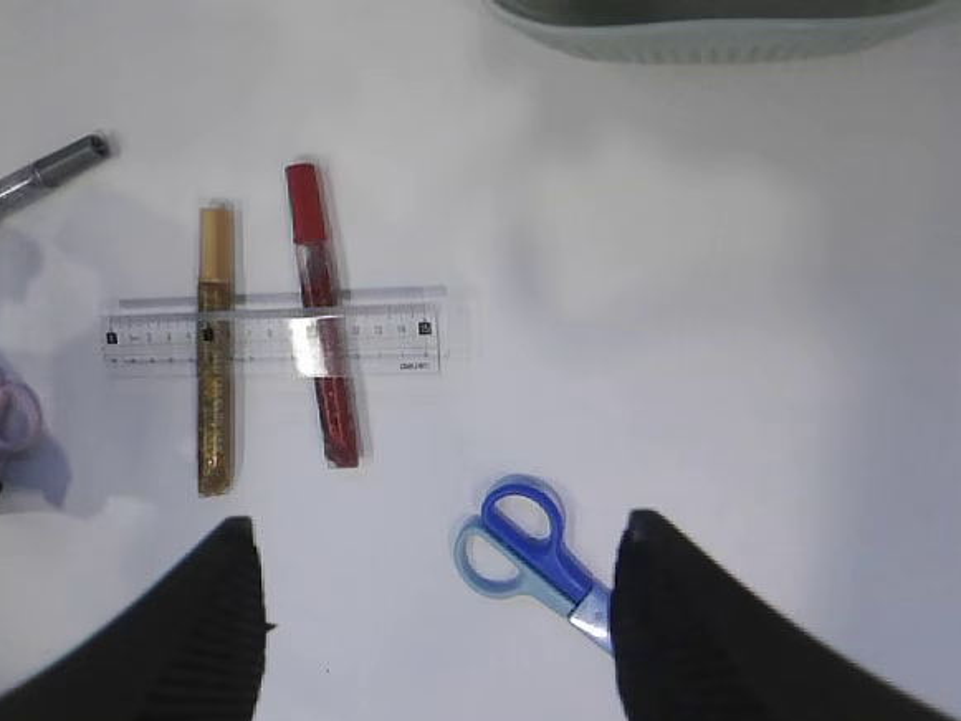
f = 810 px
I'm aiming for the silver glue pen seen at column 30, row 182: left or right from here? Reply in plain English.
To line up with the silver glue pen seen at column 30, row 182, the gripper must shift left.
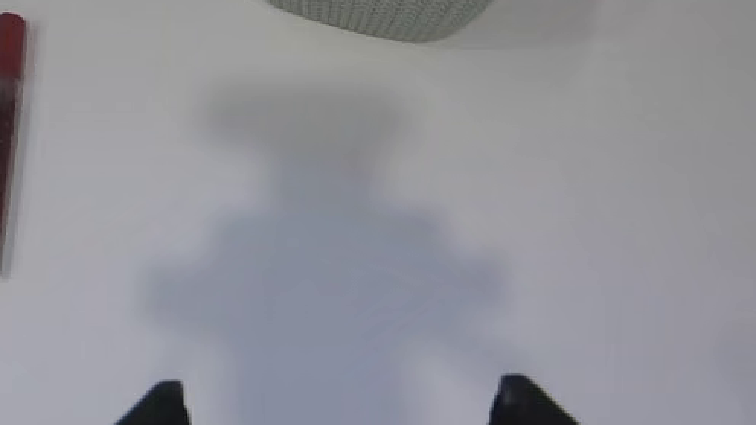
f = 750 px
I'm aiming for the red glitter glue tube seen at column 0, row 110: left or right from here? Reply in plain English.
To line up with the red glitter glue tube seen at column 0, row 110, the gripper must shift left.
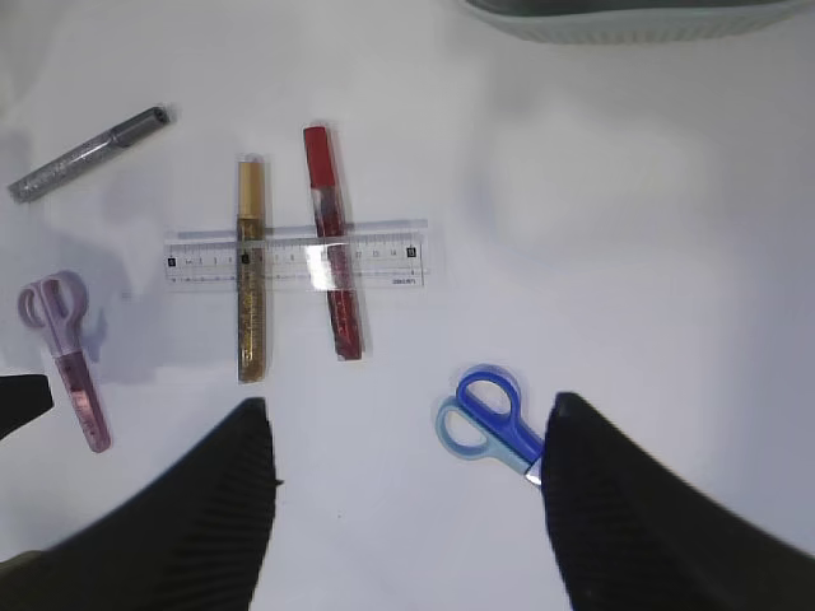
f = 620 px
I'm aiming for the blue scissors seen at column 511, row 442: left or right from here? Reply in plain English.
To line up with the blue scissors seen at column 511, row 442, the gripper must shift right.
